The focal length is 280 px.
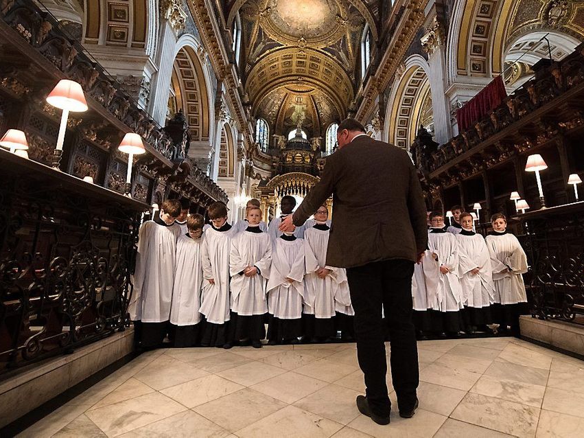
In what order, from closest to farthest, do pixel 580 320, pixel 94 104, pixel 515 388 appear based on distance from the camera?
pixel 515 388, pixel 580 320, pixel 94 104

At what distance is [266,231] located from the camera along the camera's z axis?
3.51 metres

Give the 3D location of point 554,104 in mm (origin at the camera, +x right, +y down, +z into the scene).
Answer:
(4796, -2085, 4647)

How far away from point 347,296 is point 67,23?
14.4 metres

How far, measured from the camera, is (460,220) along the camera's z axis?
3.80m

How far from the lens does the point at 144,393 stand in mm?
1832

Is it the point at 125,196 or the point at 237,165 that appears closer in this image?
the point at 125,196

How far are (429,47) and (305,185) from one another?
13.7 metres

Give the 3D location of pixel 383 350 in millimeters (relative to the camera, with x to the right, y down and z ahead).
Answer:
(506, 713, 1458)

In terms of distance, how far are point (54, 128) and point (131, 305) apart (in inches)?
162

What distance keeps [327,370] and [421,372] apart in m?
0.72

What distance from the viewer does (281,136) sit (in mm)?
25561

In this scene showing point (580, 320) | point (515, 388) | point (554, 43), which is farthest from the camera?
point (554, 43)

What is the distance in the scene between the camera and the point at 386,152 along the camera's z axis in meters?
1.63

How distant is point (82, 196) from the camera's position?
2.14 meters

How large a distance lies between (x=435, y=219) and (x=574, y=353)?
6.56 feet

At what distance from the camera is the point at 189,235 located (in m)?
3.31

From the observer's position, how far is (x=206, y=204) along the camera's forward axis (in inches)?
522

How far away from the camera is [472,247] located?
352 centimetres

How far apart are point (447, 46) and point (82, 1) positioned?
11.0m

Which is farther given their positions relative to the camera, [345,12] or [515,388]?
[345,12]

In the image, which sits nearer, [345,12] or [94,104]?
[94,104]

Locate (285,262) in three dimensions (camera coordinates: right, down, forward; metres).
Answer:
(-0.06, 0.52, 3.30)
